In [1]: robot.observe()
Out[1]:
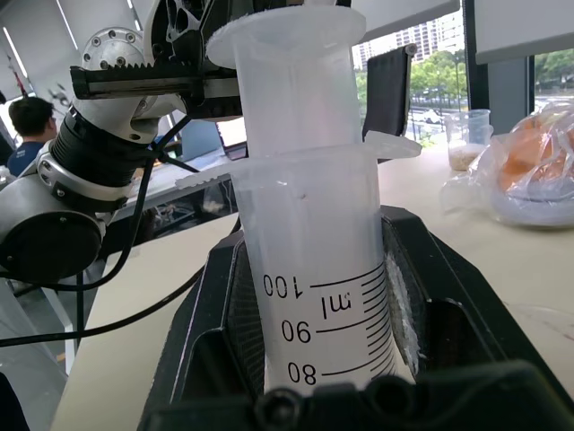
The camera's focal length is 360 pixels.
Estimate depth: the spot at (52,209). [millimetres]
Around 233 mm.

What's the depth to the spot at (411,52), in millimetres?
Around 990 mm.

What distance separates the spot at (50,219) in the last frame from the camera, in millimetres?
Around 233 mm.

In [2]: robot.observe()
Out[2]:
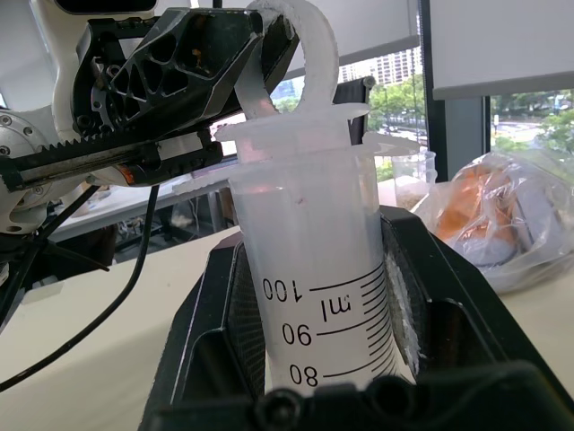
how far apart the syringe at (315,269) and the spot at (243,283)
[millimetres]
Around 16 mm.

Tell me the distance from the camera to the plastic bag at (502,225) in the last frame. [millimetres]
Around 306 mm.

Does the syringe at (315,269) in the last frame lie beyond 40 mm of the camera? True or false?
True.

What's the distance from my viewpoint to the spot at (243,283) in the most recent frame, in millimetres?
Around 78 mm.

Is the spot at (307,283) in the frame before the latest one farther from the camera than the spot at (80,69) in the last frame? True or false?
False.

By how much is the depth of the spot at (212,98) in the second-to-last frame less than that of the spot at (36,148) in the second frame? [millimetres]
45 mm.

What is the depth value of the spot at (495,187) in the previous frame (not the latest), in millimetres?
Around 389 mm.

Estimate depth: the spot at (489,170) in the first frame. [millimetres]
Around 418 mm.

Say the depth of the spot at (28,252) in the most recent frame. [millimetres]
Around 218 mm.

